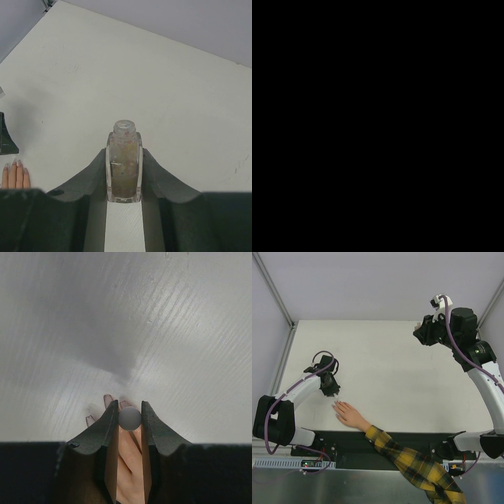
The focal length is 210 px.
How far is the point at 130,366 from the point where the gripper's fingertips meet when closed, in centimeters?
3.3

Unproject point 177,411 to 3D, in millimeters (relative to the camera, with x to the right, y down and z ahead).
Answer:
(49, 32, 194)

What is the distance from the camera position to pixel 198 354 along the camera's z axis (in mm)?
163

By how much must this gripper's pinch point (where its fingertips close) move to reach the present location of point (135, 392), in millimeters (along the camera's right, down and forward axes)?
(5, -7, 30)

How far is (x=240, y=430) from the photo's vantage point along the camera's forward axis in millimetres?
216

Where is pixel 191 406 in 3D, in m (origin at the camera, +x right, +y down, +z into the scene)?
(0.062, 0.026, 0.192)

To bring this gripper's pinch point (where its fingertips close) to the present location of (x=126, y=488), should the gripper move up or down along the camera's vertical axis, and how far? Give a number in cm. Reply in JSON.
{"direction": "down", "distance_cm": 9.4}

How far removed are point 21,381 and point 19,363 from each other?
0.054 ft

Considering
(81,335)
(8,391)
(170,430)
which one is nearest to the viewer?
(170,430)

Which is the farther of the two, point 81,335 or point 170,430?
point 81,335

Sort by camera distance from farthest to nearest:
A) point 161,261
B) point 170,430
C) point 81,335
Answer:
point 81,335, point 161,261, point 170,430

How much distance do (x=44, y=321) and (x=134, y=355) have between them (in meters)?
0.067

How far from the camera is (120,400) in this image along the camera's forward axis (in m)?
0.182

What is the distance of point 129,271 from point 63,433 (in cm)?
15.3

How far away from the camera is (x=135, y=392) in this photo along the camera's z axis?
0.179 m

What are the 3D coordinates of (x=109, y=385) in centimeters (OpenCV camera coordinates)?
(-1.4, 0.6, 17.3)

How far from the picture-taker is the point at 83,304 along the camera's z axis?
5.39 inches

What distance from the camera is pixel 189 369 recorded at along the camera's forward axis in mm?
170

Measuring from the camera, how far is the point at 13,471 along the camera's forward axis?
3.2 centimetres

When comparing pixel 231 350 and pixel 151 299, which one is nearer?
pixel 151 299

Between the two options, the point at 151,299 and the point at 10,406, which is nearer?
the point at 151,299

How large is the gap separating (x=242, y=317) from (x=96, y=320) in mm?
106

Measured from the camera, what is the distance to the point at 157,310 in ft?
0.465

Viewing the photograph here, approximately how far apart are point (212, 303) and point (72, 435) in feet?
0.549

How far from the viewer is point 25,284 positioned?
0.420 ft

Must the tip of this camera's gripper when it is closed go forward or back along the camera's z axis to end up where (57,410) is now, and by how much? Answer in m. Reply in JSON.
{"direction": "forward", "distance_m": 0.035}

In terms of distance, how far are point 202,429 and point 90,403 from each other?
0.390 ft
